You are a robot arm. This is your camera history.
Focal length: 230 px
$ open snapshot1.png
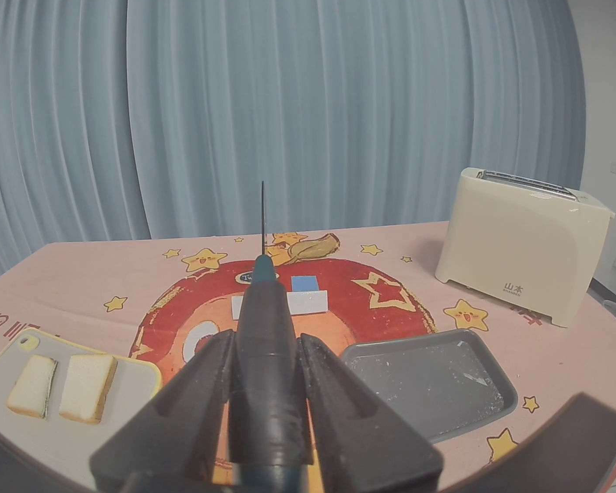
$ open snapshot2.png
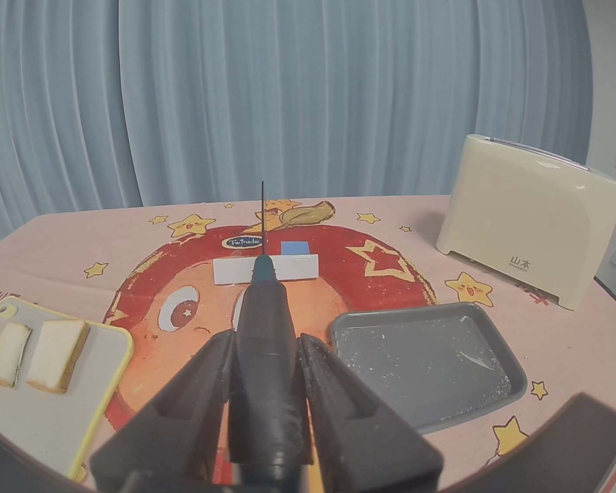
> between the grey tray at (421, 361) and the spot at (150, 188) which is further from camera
Between the grey tray at (421, 361) and the spot at (150, 188), the more distant from the lens is the spot at (150, 188).
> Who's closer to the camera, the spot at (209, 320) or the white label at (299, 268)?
Of the spot at (209, 320) and the white label at (299, 268), nearest the camera position is the spot at (209, 320).
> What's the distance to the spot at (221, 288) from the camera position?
In camera coordinates, the spot at (221, 288) has a depth of 23.9 cm.
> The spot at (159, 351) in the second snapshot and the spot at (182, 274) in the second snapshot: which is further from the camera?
Of the two, the spot at (159, 351) in the second snapshot and the spot at (182, 274) in the second snapshot, the farther is the spot at (182, 274) in the second snapshot.
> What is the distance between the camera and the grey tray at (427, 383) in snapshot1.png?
The grey tray at (427, 383) in snapshot1.png lies at roughly 19.4 cm from the camera.
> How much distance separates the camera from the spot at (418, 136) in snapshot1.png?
The spot at (418, 136) in snapshot1.png is at a depth of 90.8 cm.
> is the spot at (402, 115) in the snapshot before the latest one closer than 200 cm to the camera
yes
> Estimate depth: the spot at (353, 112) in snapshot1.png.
The picture puts the spot at (353, 112) in snapshot1.png at a depth of 84.5 cm.
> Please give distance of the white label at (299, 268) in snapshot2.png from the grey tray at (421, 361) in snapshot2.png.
Between the white label at (299, 268) in snapshot2.png and the grey tray at (421, 361) in snapshot2.png, the distance is 14.8 cm.
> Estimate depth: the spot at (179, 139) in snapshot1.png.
The spot at (179, 139) in snapshot1.png lies at roughly 75.8 cm from the camera.
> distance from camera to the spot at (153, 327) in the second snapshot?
The distance between the lens and the spot at (153, 327) in the second snapshot is 18.2 cm.
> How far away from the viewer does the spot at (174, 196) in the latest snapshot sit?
The camera sees the spot at (174, 196) in the latest snapshot at a depth of 87.8 cm.
